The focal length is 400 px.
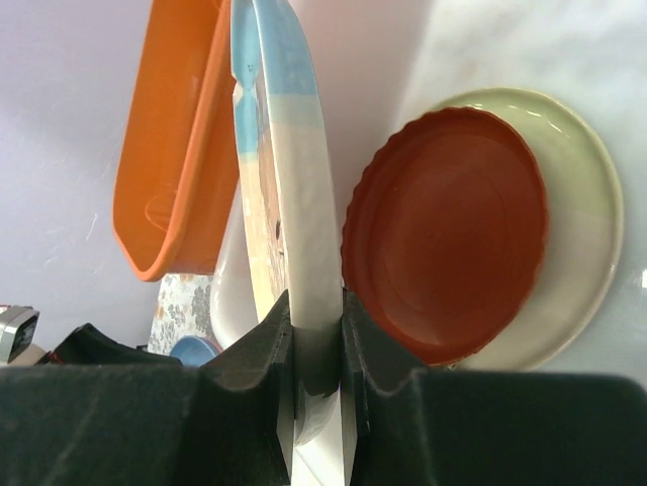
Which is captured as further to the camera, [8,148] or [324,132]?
[8,148]

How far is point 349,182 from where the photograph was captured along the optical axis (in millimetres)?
356

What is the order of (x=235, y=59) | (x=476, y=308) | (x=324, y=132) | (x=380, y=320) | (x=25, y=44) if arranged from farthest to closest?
1. (x=25, y=44)
2. (x=380, y=320)
3. (x=476, y=308)
4. (x=235, y=59)
5. (x=324, y=132)

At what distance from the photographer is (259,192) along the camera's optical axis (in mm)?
225

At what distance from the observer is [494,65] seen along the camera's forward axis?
29.2 centimetres

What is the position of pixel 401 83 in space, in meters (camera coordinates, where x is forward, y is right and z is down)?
(0.352, 0.069, -0.146)

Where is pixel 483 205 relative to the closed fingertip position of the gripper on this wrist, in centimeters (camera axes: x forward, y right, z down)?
(10.1, 10.2, -4.6)

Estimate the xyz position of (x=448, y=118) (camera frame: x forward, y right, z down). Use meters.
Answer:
(0.275, 0.086, -0.089)

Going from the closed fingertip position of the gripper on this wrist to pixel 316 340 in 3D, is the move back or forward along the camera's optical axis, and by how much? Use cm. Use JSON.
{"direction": "back", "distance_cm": 4.5}

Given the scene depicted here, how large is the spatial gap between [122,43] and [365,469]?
2.850 ft

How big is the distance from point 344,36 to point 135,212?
13.94 inches

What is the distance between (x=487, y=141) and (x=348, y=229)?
13.2 cm

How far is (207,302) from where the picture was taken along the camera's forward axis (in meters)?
0.65

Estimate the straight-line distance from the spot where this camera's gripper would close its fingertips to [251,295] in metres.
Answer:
0.19

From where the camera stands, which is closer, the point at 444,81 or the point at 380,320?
the point at 380,320

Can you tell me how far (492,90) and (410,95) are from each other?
0.08 m

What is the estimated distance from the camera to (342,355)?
0.344 feet

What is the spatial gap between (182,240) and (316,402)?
0.24 m

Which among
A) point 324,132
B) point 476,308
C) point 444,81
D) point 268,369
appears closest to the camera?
point 268,369

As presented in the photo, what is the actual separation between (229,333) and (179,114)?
35.2 centimetres

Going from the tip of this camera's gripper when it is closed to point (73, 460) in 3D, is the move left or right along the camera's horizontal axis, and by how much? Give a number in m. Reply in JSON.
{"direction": "left", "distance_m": 0.018}

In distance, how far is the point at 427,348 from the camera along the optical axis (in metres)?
0.26

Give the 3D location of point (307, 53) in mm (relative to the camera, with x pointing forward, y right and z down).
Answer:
(106, -4, -52)

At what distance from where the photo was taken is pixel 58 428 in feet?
0.10

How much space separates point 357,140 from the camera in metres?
0.35

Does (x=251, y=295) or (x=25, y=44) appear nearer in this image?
(x=251, y=295)

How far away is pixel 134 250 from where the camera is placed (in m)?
0.43
